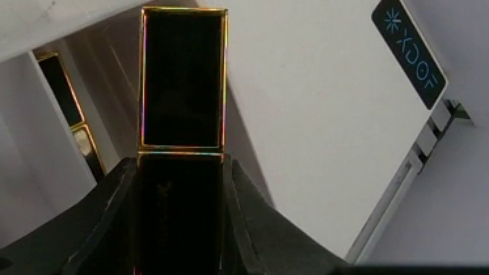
How far must the arm move sideways so the gripper is aligned with the black-gold lipstick tube near (182, 92)? (Unit: mm) -> Right 1 mm
What's the depth to the black-gold lipstick tube near (182, 92)? (Unit: mm) -> 136 mm
